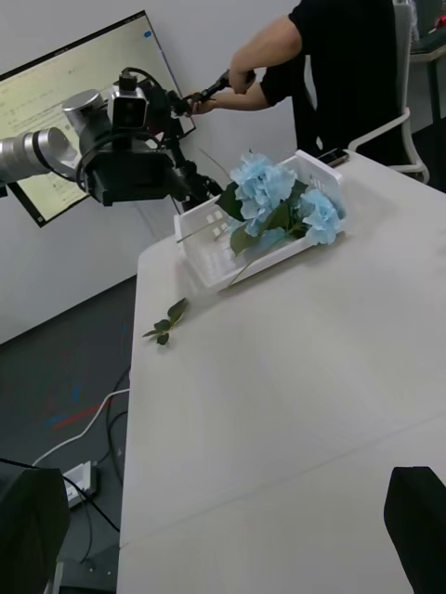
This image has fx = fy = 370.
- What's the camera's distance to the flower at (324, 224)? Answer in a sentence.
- The estimated depth of the flower at (324, 224) from the camera is 72.1 cm.
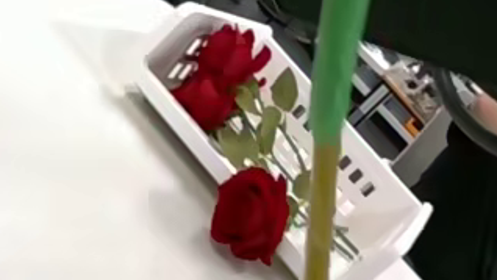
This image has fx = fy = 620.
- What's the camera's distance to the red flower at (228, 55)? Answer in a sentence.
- The estimated depth of the red flower at (228, 55) from the camera is 72.4 cm.
